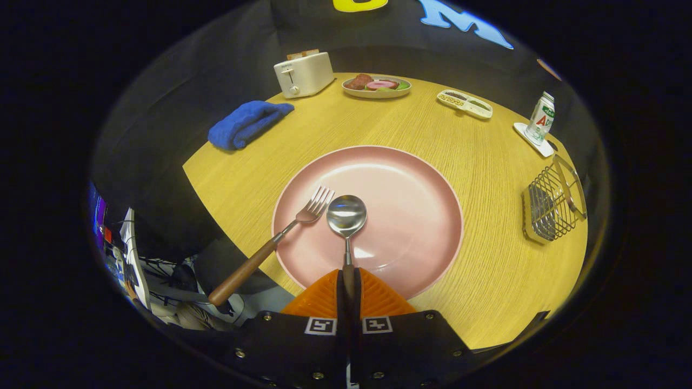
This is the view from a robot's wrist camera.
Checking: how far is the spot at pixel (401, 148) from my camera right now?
26.8 cm

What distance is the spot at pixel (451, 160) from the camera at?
24.2 cm

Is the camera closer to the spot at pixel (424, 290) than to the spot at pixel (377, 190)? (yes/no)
yes

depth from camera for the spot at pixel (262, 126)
31.9 cm

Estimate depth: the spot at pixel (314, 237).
19.2 cm

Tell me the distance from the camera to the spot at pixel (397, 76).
54.6 cm

